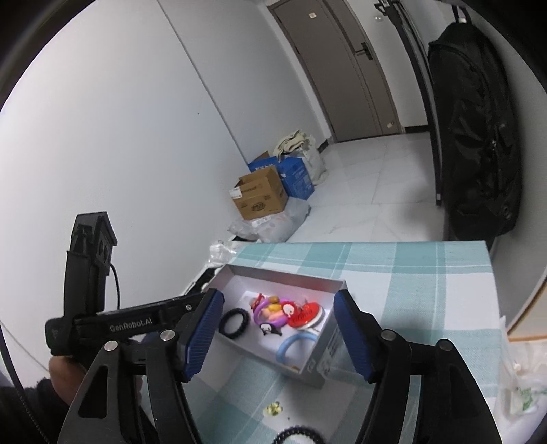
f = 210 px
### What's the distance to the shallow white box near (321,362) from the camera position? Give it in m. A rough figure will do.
~0.16 metres

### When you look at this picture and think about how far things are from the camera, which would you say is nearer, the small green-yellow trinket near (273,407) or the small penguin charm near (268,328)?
The small green-yellow trinket

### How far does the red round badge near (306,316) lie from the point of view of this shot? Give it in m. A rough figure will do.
~0.22 metres

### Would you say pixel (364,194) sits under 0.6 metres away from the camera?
No

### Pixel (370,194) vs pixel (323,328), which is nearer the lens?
Pixel (323,328)

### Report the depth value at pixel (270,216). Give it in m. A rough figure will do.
~1.17 metres

